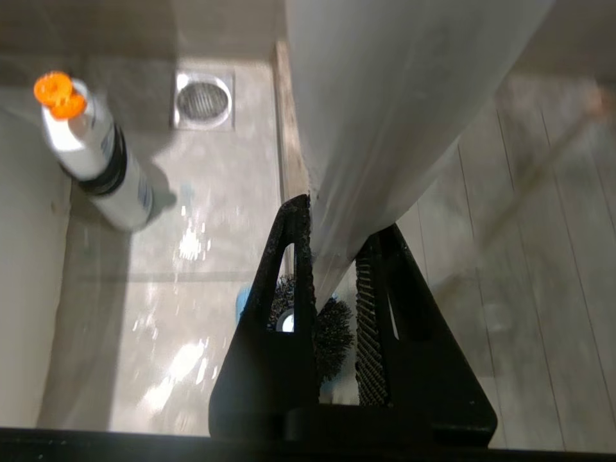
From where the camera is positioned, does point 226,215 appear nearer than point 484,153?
Yes

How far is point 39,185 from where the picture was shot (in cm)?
49.6

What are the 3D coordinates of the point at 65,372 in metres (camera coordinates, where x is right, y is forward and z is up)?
(-0.310, 0.508, -0.181)

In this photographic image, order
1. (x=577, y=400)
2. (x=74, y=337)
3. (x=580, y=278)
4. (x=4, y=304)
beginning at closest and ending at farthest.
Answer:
(x=4, y=304) < (x=74, y=337) < (x=577, y=400) < (x=580, y=278)

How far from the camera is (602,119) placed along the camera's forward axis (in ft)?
2.544

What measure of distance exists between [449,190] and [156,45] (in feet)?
1.715

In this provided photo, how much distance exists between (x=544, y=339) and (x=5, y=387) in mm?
699

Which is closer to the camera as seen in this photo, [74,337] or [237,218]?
[74,337]

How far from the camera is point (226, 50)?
0.672 meters

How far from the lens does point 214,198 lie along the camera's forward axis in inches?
24.27

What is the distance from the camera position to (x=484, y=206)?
0.669 metres

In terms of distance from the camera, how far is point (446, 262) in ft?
2.060

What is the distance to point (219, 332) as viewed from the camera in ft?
1.832

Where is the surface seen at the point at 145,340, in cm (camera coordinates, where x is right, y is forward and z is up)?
(-21.6, 53.7, -14.6)

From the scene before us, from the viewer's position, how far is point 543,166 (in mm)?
714

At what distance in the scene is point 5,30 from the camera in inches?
23.22

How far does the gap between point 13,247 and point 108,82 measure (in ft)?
1.089

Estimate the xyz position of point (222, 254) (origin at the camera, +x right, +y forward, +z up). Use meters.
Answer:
(-0.125, 0.592, -0.034)

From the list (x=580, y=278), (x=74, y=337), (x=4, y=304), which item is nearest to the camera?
(x=4, y=304)

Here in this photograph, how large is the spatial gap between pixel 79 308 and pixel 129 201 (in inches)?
6.52

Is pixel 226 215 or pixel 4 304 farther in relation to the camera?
pixel 226 215

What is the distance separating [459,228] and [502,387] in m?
0.234

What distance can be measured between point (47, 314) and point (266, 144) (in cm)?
39.2
